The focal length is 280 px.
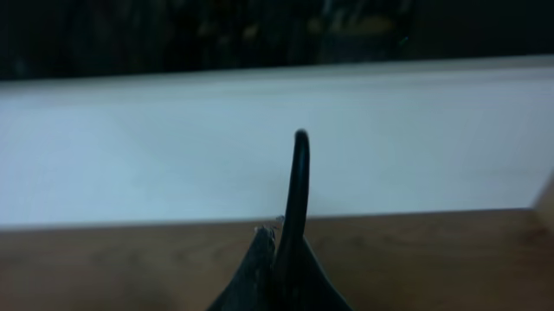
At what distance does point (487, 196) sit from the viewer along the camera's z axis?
0.708 m

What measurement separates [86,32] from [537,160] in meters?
0.998

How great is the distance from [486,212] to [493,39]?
440 mm

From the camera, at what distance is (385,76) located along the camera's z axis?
0.530 meters

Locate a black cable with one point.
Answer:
[298, 173]

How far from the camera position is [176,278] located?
0.622m

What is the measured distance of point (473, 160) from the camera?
640 mm

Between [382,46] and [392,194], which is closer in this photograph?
[382,46]

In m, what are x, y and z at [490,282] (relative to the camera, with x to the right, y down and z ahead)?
(0.446, 0.266, 0.575)

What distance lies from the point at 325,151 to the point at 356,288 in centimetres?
29.5

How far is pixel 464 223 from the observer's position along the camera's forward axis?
705mm

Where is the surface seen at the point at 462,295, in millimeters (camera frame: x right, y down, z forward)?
(378, 283, 558)

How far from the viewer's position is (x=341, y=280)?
59.7 cm

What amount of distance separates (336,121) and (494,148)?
0.371 meters

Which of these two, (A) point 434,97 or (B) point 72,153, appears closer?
(A) point 434,97

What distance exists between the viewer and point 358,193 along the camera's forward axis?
697 millimetres

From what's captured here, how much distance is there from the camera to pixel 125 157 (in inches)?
24.62

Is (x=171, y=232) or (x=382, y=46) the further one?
(x=171, y=232)
